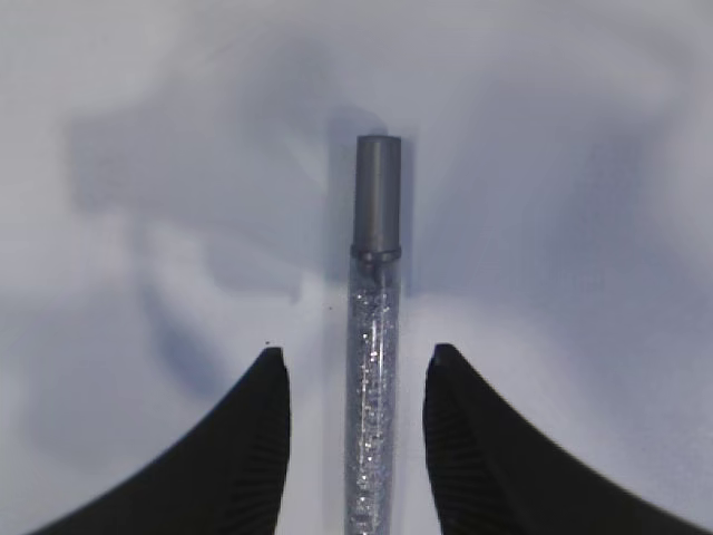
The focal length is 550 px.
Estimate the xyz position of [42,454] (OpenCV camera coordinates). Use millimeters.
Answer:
(-102, 67, 179)

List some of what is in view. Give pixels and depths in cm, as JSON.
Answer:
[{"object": "grey cap", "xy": [378, 198], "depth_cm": 14.2}]

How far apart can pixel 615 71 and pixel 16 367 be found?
19.5 centimetres

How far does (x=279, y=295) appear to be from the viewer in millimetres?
162

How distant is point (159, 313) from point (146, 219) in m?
0.03

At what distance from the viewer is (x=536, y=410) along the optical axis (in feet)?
0.54

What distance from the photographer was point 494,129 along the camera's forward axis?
0.15 metres

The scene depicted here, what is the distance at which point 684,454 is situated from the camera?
16.5cm

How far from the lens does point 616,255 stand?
15.3 centimetres

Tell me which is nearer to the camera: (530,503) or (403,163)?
(530,503)

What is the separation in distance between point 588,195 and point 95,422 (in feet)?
0.54

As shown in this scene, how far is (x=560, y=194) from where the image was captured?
0.15m

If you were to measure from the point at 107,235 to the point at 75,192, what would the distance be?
15 millimetres

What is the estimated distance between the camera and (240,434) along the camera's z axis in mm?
83

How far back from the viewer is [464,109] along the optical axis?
0.15 metres

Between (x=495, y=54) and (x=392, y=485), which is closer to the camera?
(x=495, y=54)

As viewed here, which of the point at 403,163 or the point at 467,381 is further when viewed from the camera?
the point at 403,163

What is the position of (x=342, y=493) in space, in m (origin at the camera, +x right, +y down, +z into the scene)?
(-0.005, 0.078, 0.174)
